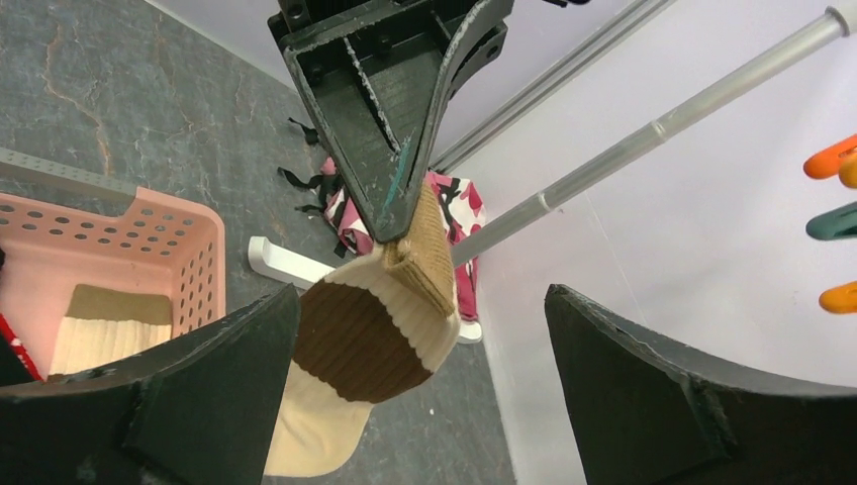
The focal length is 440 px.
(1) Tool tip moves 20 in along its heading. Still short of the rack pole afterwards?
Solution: No.
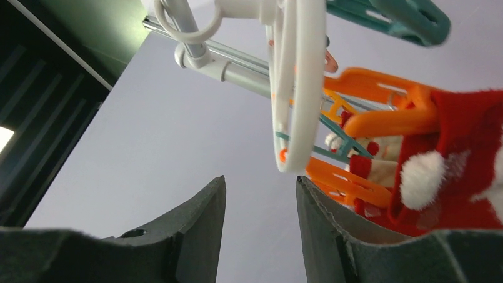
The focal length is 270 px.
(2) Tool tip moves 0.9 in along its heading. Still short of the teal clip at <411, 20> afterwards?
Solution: Yes.
